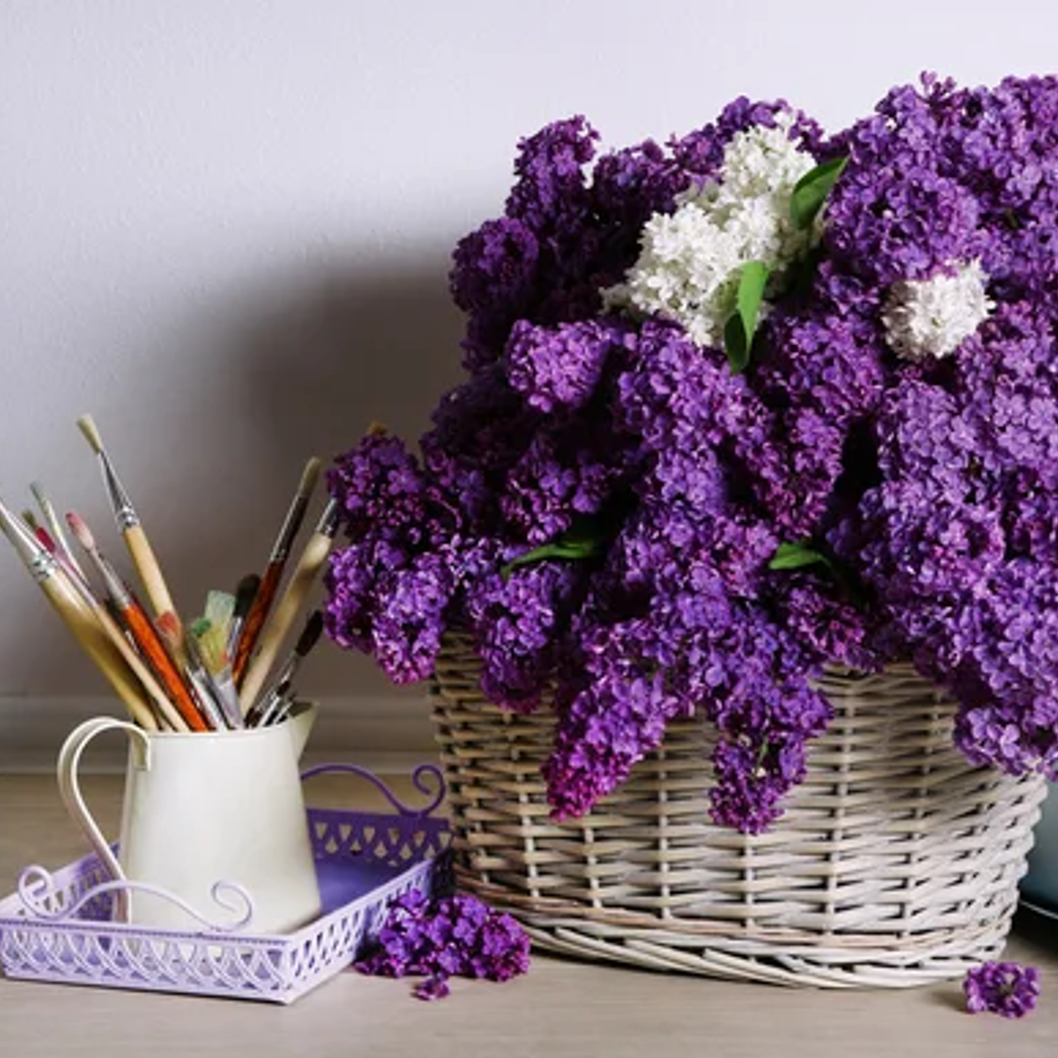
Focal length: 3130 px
What's the camera's distance to the lilac sprig on floor at (444, 944)? Round it. Answer in a sentence. Seen from the camera, the lilac sprig on floor at (444, 944) lies at a depth of 6 ft.
The lilac sprig on floor at (444, 944) and the brush with paint stain at (64, 594): distance? Round it. Answer in a sentence. The lilac sprig on floor at (444, 944) and the brush with paint stain at (64, 594) sit about 1 ft from each other.
Need depth of the white woven basket at (734, 895) from the camera. Round it. Answer in a sentence. The picture puts the white woven basket at (734, 895) at a depth of 5 ft.
Work out how far the bouquet of lilacs at (744, 438) is from the camera's viewpoint. Round it. Answer in a sentence. The bouquet of lilacs at (744, 438) is at a depth of 5 ft.
How far does the camera sit from the purple metal tray? Round it. Answer in a sentence. The camera's distance to the purple metal tray comes out to 5 ft.
